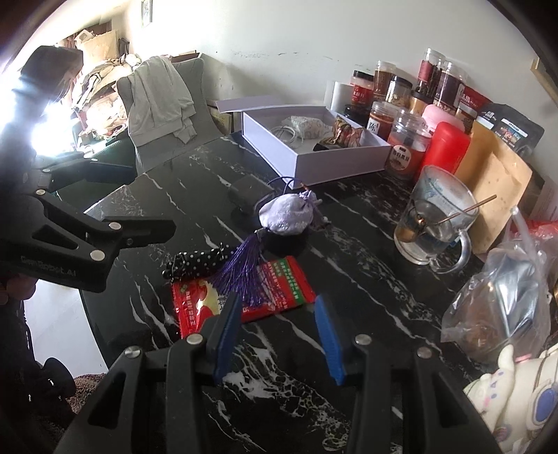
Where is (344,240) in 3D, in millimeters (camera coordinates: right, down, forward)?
(87, 1, 273)

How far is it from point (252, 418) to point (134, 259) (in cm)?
22.7

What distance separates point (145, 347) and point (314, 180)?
329mm

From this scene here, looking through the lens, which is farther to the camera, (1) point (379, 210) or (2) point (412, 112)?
(2) point (412, 112)

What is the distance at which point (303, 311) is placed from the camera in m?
0.208

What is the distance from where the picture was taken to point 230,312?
9.8cm

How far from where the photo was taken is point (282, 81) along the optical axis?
0.686m

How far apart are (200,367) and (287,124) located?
49.2cm

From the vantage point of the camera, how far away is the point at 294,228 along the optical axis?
0.776 feet

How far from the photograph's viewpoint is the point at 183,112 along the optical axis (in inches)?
33.04

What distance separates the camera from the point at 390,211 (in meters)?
0.321

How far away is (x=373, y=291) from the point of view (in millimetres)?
226

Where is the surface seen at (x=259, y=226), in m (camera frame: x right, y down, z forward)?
(-0.023, -0.017, 0.278)

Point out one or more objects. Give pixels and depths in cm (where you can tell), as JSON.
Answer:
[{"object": "black white-dotted fabric strip", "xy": [198, 262], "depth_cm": 21.0}, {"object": "clear glass mug", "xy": [435, 223]}, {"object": "pale lilac drawstring pouch", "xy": [286, 218], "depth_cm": 23.9}, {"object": "knotted plastic bag", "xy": [502, 300]}, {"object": "flat red foil snack packet", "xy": [282, 286], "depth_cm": 21.3}]

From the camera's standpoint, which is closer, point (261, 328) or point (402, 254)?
point (261, 328)

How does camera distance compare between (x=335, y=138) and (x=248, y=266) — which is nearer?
(x=248, y=266)

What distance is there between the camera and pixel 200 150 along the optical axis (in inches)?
15.95

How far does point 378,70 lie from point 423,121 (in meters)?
0.213
